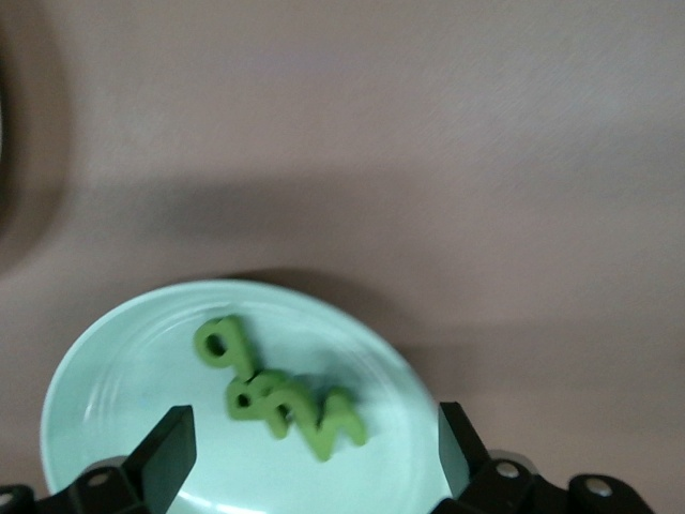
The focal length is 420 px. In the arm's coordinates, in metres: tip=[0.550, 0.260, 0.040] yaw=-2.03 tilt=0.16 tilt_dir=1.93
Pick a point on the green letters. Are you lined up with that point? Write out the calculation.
Green letters: at (279, 398)
Going straight down, the gripper lands at: (330, 363)
Gap right in the image ≈ -0.023 m
Gap up in the image ≈ -0.015 m
Image right, in the arm's axes = (cos(yaw), sin(yaw)) = (cos(-2.03), sin(-2.03)) = (-0.443, -0.896)
Image up, in the arm's axes = (-sin(yaw), cos(yaw)) = (0.896, -0.443)
Move = gap right × image right + gap up × image up = -0.023 × (-0.443, -0.896) + (-0.015) × (0.896, -0.443) = (-0.003, 0.027) m
New position = tip + move = (0.550, 0.260) + (-0.003, 0.027) = (0.547, 0.287) m
Length of the move = √((-0.003)² + 0.027²) = 0.027 m
Lined up (within 0.02 m)? 0.027 ≥ 0.02, so no
